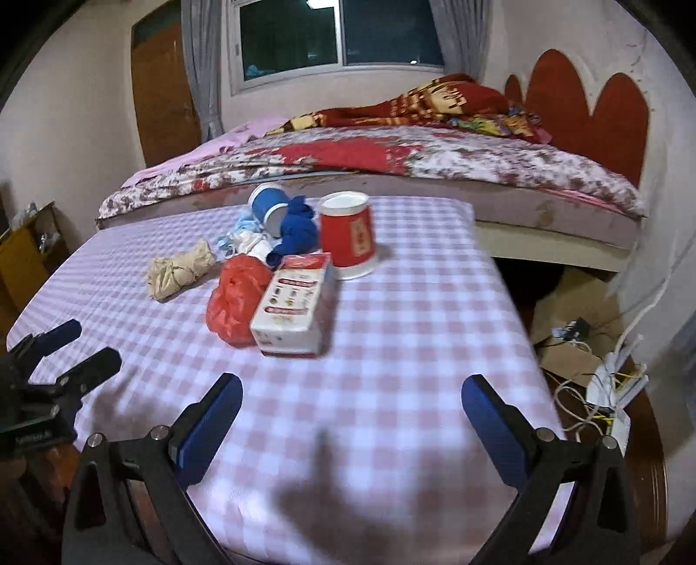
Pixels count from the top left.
**Guess how far the spot at pixel (434, 470) is from the lens. Give it in cm. Return JSON.**
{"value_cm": 13}

**Please tell me the depth of the spot at pixel (545, 190) as seen from the camera. Give it in cm. Return JSON.**
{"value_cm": 47}

**How far does the spot at pixel (451, 211) lie from the point of view of this shot? Give it in cm. Return JSON.**
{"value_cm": 41}

**The spot at pixel (146, 249) is how far from the spot at pixel (545, 190)? Give it in cm. Return JSON.**
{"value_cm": 89}

